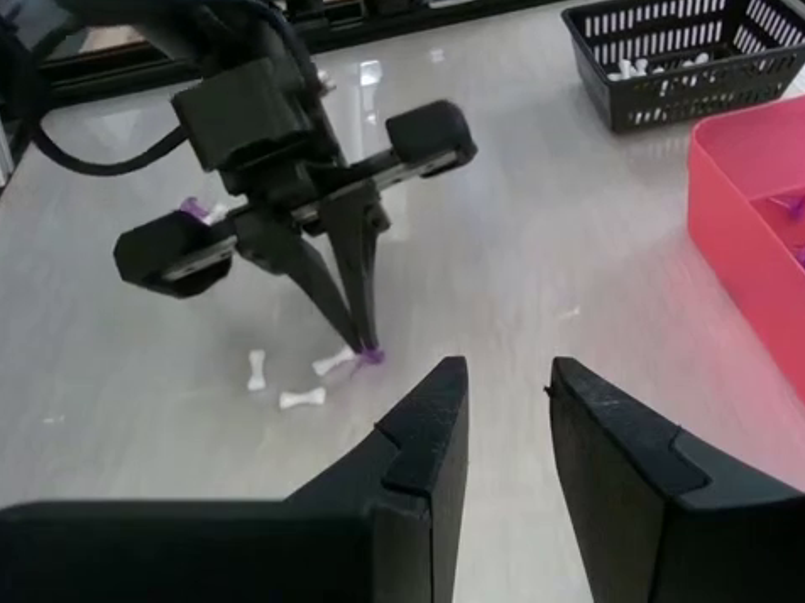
Operator: What direction, left or right, puts the gripper in line with the tiny purple trinket at (369, 353)?
Robot: Left
Operator: Quick one: depth of the tiny purple trinket at (369, 353)?
Robot: 31.1 cm
